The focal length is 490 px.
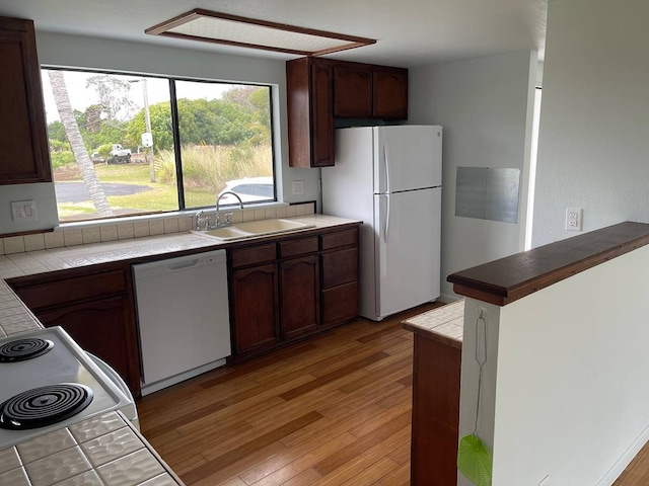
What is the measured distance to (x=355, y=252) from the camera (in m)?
4.15

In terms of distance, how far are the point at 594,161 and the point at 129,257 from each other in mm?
2545

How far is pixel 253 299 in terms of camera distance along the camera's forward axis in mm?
3486

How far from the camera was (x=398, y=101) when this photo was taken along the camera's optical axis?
15.1 ft

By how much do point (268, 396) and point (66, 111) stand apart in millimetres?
2224

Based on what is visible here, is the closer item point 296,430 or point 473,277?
point 473,277

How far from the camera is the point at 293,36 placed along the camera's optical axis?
121 inches

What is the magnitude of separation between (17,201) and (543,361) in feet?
9.80

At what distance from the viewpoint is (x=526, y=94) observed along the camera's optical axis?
3.90m

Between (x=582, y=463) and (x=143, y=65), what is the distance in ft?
11.0

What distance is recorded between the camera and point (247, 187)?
414 cm

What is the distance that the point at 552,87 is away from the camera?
254cm

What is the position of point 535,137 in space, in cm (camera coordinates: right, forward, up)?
(179, 419, 90)

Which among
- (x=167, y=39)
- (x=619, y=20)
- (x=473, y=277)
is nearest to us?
(x=473, y=277)

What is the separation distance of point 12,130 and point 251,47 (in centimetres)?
156

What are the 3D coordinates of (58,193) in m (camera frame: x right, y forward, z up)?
(-1.73, 3.22, 0.32)

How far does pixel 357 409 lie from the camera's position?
2881 mm

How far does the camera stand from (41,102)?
272 centimetres

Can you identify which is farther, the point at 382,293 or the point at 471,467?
the point at 382,293

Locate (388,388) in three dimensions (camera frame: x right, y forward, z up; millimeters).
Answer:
(407, 3121, -919)

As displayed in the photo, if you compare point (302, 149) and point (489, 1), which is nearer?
point (489, 1)

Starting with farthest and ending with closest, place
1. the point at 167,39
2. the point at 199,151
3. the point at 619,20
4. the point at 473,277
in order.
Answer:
the point at 199,151 > the point at 167,39 > the point at 619,20 > the point at 473,277

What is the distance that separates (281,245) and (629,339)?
2.22 m
